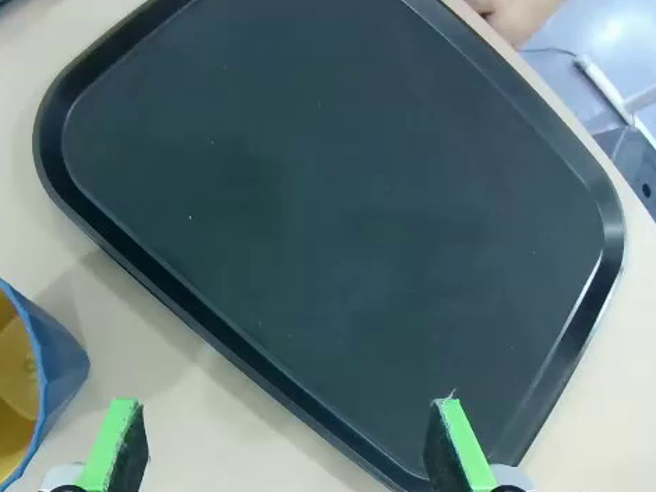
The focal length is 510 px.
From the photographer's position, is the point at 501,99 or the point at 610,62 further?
the point at 610,62

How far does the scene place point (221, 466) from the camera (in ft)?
0.791

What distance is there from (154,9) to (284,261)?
0.166m

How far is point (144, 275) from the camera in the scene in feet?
0.761

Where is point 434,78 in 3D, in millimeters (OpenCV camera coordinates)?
(71, -110, 315)

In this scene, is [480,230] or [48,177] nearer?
[48,177]

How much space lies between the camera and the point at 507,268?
1.005 feet

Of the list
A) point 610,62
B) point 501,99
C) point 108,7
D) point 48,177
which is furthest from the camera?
point 610,62

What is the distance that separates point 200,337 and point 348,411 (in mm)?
90

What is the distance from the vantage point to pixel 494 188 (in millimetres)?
313

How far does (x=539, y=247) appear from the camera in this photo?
317 millimetres

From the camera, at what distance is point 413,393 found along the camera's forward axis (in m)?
0.275

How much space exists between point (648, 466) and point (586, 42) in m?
1.723

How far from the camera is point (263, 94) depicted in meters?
0.279

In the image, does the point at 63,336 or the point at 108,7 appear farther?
the point at 108,7

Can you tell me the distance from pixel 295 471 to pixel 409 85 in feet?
0.788

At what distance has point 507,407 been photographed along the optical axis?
0.955 feet

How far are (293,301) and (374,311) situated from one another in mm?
46

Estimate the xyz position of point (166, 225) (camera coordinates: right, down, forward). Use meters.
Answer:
(-0.083, -0.011, 0.251)

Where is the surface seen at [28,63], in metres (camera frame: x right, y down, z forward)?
(-0.172, -0.110, 0.245)

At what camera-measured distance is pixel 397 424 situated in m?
0.269

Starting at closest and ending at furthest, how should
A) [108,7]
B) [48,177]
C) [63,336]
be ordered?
[63,336], [48,177], [108,7]

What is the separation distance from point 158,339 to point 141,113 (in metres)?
0.123
